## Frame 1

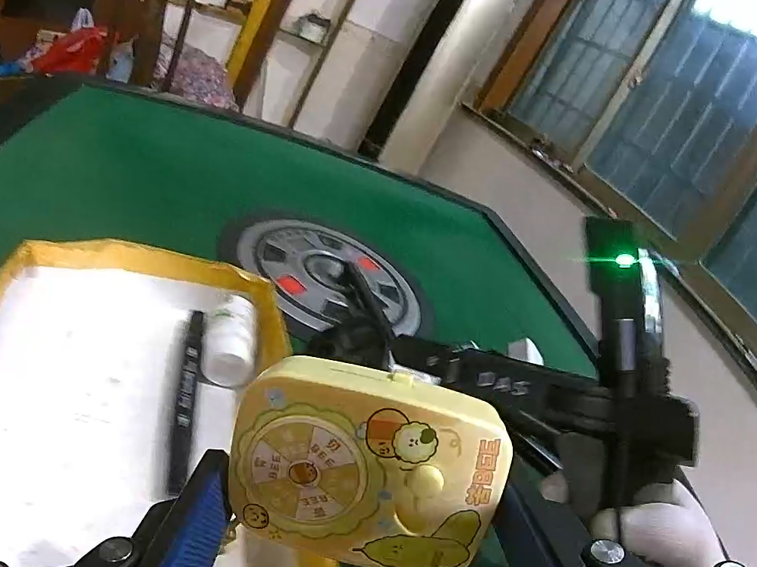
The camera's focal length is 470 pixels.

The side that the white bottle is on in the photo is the left.
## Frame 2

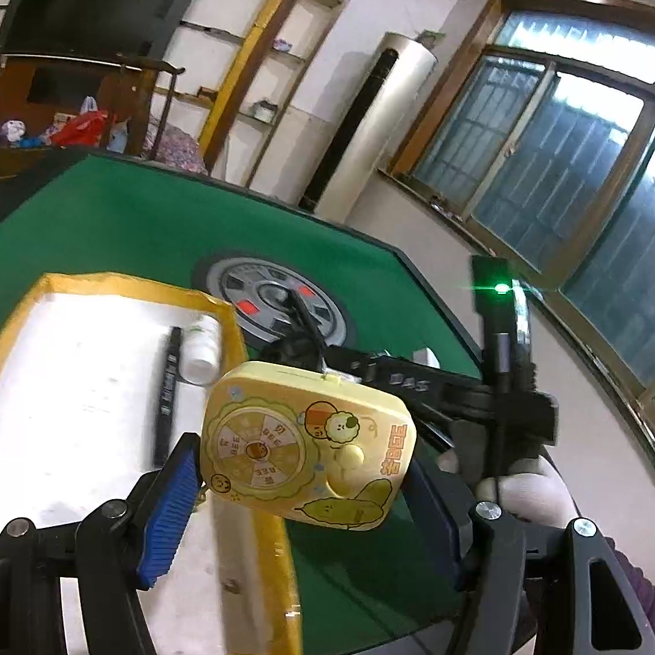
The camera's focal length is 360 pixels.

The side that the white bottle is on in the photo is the left.
